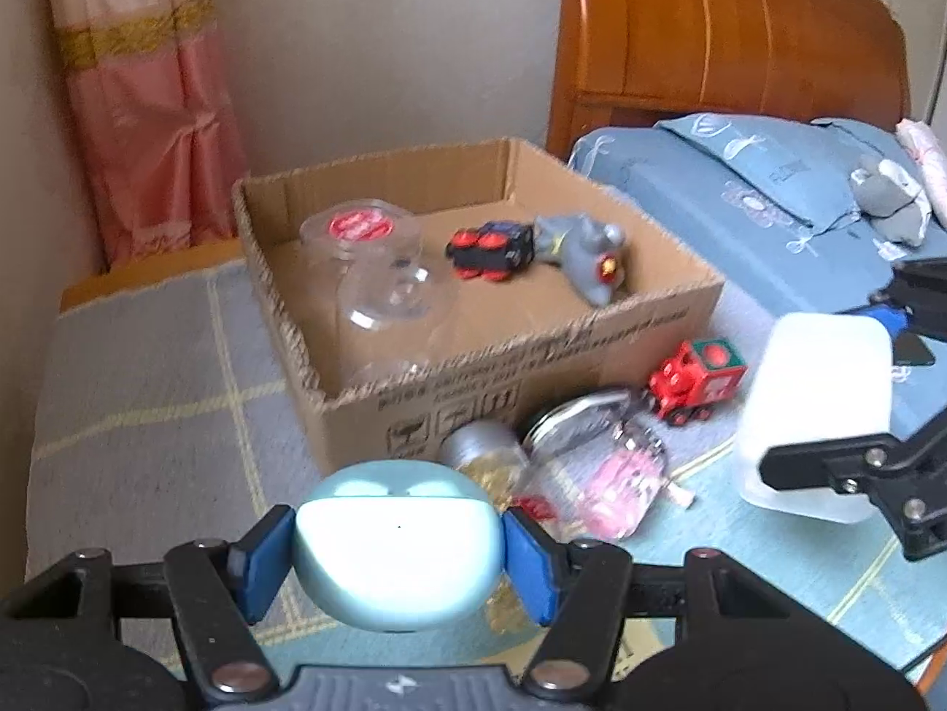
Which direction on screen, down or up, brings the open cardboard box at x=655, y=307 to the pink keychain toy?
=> down
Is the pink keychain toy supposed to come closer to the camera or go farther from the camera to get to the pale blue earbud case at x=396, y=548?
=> closer
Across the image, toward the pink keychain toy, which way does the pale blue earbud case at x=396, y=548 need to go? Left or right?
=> right
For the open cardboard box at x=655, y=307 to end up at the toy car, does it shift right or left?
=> left
